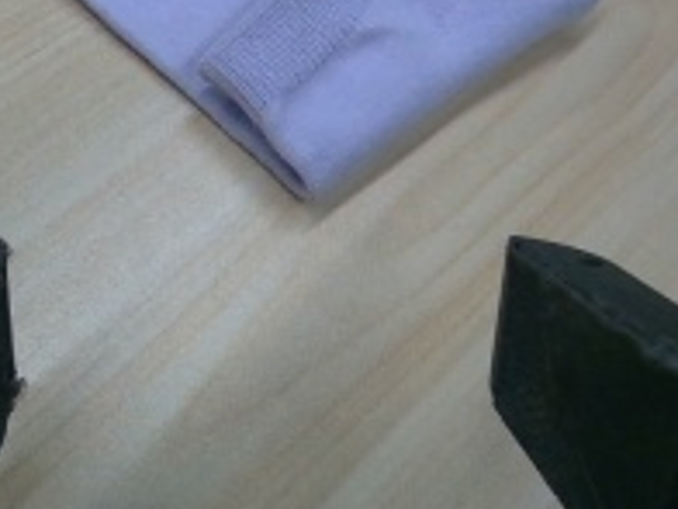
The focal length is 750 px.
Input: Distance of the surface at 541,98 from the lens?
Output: 17.3 cm
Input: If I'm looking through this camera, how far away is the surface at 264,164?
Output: 14.4 cm
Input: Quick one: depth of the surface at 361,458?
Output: 12.5 cm
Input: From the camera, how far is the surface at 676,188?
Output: 17.1 cm
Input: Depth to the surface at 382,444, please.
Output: 12.7 cm
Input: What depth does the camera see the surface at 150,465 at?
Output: 11.4 cm
